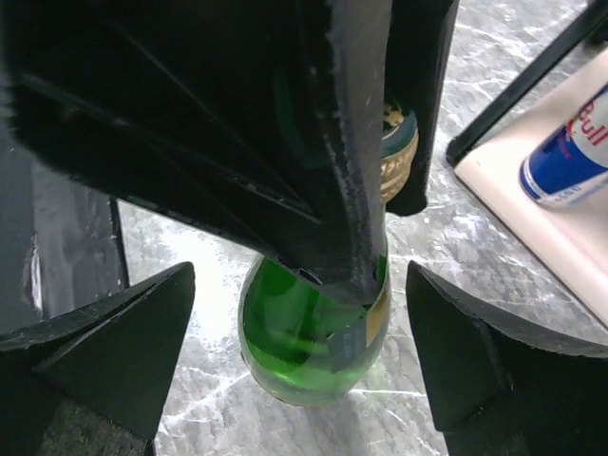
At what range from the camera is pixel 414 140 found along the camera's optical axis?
74 mm

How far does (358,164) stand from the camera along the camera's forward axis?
2.00 inches

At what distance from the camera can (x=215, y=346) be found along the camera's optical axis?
0.290 metres

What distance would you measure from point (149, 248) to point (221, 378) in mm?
124

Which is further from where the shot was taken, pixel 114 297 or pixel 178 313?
pixel 178 313

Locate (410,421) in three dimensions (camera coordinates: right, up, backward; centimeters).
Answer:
(7.3, -14.3, -27.1)

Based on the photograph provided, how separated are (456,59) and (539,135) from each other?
120 mm

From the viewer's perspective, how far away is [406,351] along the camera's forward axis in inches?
11.31

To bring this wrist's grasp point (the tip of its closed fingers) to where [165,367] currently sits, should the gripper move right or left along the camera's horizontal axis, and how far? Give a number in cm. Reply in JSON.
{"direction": "left", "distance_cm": 4.2}

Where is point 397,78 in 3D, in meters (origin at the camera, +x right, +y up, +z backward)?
(0.018, 0.031, -0.077)

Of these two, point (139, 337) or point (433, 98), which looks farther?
point (139, 337)

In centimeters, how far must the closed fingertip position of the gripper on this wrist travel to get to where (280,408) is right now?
17.2

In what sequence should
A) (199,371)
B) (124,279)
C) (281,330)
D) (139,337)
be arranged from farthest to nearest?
(124,279), (199,371), (281,330), (139,337)

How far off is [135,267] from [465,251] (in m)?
0.277

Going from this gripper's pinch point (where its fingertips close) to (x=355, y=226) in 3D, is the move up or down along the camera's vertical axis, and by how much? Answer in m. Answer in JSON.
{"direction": "up", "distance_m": 0.018}

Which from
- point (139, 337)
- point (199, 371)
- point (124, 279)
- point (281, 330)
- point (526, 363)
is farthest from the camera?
point (124, 279)

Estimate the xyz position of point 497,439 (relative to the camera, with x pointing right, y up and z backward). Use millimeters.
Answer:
(38, -44, -76)

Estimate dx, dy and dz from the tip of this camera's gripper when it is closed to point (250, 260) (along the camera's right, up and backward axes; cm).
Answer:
(-4.5, -1.0, -16.2)

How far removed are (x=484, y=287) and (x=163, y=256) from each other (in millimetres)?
267

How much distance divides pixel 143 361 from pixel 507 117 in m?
0.372

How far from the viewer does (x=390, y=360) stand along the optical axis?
11.24 inches

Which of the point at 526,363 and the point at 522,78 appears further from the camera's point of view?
the point at 522,78

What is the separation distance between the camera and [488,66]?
37.6 cm

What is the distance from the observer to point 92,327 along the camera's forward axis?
0.276 feet

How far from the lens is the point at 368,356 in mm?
137

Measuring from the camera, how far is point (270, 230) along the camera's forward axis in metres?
0.074

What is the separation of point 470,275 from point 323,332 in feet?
0.733
